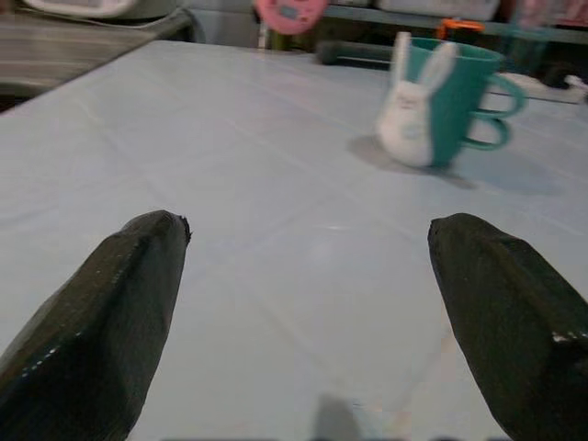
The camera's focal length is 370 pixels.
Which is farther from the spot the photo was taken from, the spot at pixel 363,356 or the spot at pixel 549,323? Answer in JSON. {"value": "spot at pixel 363,356"}
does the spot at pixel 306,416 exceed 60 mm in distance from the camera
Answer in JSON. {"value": true}
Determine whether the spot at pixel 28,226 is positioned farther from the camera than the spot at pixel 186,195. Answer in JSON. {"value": false}
